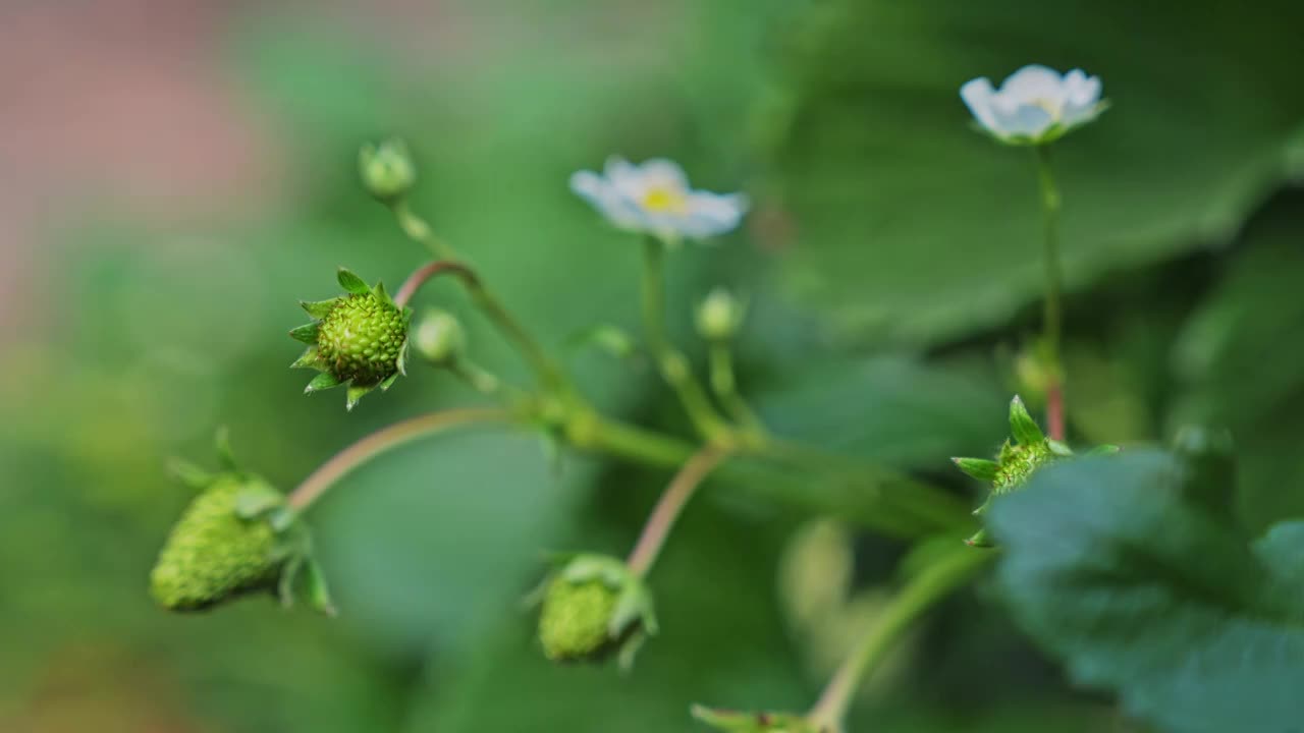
how far away is the curved stem seen at (1051, 291) from the camera in this shot Approximately 23.3 centimeters.
Which one is closer up, the small green fruit seen at (354, 339) or the reddish stem seen at (671, 508)? The small green fruit.
Range to the white strawberry flower seen at (657, 200)? Approximately 27.1 centimeters.
What is the true length of the white strawberry flower seen at (657, 200), not its size in pixels? Approximately 2.4 centimeters.
How far is the unripe green strawberry seen at (1012, 460) located from the white strawberry flower seen at (657, 200)? Approximately 7.9 centimeters.
Is the small green fruit seen at (354, 339)'s width under 3 centimeters? Yes.
How big is the curved stem seen at (1051, 291) along its longest side? Approximately 3.6 centimeters.
Judging by the image, how wide do you think the curved stem seen at (1051, 291) is? Approximately 0.2 centimeters.
